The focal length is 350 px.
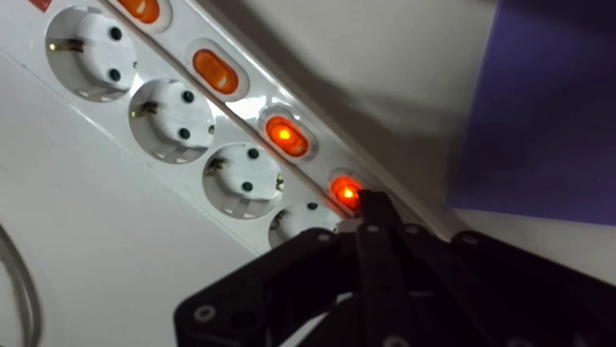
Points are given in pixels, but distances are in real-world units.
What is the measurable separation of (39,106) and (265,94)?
0.145 metres

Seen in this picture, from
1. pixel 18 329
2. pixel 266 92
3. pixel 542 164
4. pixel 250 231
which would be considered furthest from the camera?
pixel 18 329

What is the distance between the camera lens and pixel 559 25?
172 mm

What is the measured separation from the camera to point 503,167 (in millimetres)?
200

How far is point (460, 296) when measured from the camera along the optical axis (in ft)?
0.284

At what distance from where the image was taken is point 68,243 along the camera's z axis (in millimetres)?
239

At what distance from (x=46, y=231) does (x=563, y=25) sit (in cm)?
32.5

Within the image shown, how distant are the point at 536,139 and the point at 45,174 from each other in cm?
29.0

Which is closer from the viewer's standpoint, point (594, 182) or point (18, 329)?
point (594, 182)

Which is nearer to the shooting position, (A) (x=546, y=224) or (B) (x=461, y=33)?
(B) (x=461, y=33)

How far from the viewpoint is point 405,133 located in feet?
0.646

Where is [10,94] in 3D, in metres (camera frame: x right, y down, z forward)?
(-0.171, -0.046, 0.202)

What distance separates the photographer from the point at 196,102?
0.564ft

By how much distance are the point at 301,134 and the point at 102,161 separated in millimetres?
134

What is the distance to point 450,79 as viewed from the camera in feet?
0.608

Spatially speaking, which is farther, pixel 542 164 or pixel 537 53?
pixel 542 164

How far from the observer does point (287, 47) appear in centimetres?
18.3

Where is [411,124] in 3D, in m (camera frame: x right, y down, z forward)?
(0.056, -0.028, 0.195)

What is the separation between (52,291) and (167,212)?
11.6 centimetres

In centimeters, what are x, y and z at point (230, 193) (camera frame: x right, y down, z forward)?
(-4.1, 1.0, 18.4)

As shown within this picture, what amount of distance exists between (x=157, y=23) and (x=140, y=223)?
0.134 metres

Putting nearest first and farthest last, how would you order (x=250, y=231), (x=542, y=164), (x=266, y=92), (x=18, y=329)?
(x=266, y=92) < (x=250, y=231) < (x=542, y=164) < (x=18, y=329)

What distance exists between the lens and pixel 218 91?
0.509 ft
